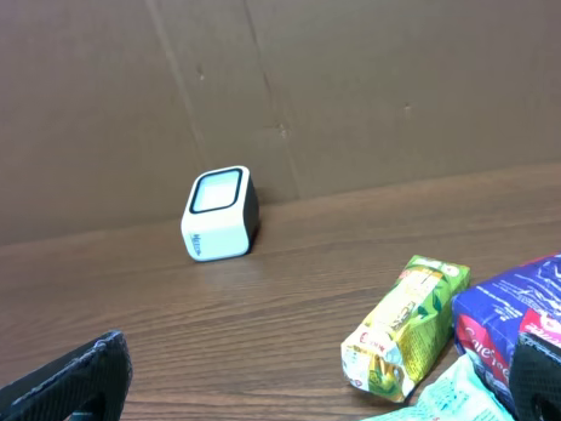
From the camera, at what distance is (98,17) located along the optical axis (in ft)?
2.00

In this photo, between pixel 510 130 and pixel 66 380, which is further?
pixel 510 130

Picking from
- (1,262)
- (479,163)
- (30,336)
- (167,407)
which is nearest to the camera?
(167,407)

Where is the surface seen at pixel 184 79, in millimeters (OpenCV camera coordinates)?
(-145, -201, 618)

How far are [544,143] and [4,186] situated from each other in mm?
969

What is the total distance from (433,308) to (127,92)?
576 mm

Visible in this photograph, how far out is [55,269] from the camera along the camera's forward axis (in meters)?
0.68

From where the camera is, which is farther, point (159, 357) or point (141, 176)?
point (141, 176)

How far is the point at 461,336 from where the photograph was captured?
27.2cm

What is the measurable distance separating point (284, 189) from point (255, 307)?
27.3 cm

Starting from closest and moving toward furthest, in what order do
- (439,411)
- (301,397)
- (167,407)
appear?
(439,411) → (301,397) → (167,407)

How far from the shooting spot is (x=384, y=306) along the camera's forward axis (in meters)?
0.29

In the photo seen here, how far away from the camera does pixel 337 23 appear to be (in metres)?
0.52

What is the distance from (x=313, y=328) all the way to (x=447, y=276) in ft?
0.44

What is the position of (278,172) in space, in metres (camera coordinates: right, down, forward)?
(-0.002, -0.062, 0.649)

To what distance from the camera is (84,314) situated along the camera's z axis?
517 millimetres

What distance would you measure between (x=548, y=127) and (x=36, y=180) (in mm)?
886

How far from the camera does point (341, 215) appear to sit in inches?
22.09

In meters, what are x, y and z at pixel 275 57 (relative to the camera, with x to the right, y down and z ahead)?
(-0.006, -0.219, 0.565)

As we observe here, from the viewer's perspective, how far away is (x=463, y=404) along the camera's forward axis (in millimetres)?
230

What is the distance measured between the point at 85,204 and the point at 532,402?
83.2 centimetres

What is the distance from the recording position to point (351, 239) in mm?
494

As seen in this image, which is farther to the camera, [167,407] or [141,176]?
[141,176]
